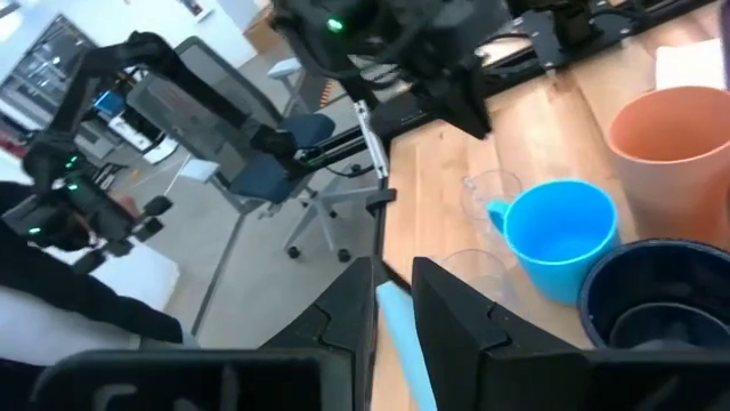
Looking through the camera, the surface at column 572, row 170 is about 48.5 centimeters away.
Looking through the camera, the surface at column 528, row 316 is about 36.4 centimeters away.
The distance between the camera and the surface at column 462, row 158 comes out to 61.3 centimeters.
As for the surface at column 363, row 153 and the surface at column 408, row 220, the farther away is the surface at column 363, row 153.
